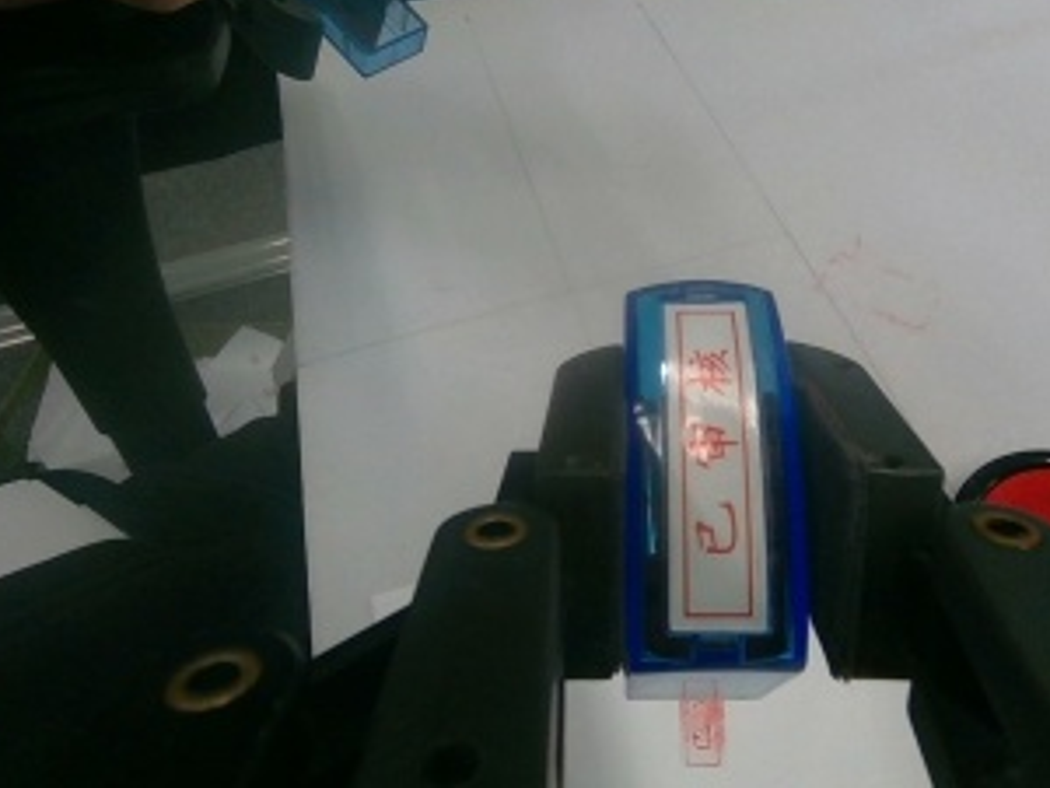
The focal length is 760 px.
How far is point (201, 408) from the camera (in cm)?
47.5
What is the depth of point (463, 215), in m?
0.329
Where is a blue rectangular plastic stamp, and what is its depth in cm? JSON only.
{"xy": [715, 551], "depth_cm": 8.4}
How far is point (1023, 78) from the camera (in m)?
0.365
